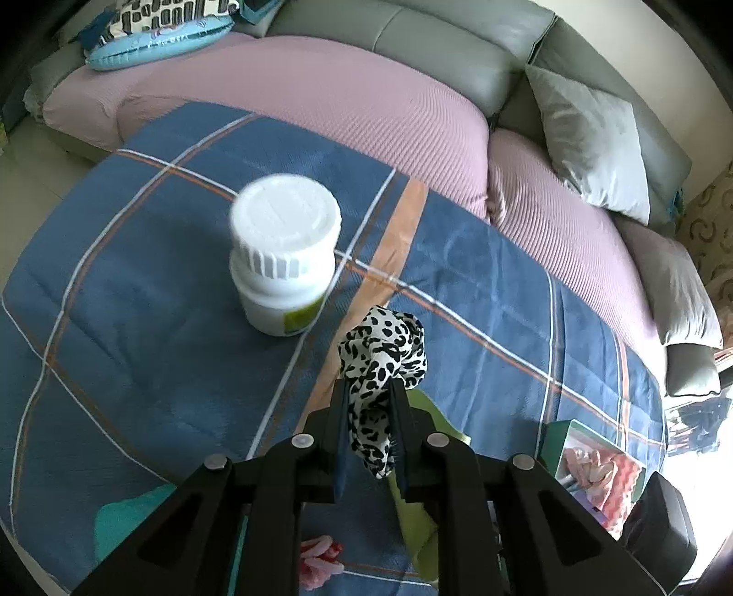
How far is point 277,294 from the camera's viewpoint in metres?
0.130

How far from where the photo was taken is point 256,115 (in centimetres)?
26.9

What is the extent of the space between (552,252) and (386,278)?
0.308 metres

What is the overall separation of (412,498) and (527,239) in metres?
0.402

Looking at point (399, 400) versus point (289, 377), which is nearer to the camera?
point (399, 400)

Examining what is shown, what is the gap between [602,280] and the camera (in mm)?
371

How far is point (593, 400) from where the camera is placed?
0.823ft

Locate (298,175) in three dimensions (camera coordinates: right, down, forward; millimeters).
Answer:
(-64, -134, 240)

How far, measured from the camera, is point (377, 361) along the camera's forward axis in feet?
0.384

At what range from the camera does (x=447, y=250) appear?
9.98 inches

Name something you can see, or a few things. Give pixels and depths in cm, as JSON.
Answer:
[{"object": "white bottle", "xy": [284, 257], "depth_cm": 10.5}, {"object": "leopard-print scrunchie", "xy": [383, 353], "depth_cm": 12.1}, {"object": "plaid blanket", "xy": [138, 321], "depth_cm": 15.1}]

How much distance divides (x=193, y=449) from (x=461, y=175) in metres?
0.437

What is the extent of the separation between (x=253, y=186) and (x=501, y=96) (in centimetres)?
83.0

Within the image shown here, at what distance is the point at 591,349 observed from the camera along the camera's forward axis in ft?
0.924

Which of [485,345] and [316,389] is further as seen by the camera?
[485,345]

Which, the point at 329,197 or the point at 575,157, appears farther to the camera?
the point at 575,157

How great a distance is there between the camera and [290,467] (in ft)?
0.213

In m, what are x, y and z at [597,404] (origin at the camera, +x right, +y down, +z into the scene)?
(0.292, 0.112, 0.251)
